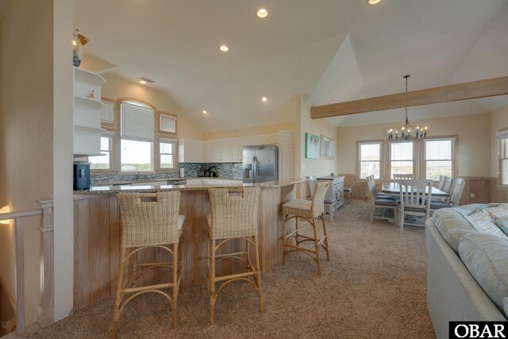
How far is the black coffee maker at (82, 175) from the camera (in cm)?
177.0
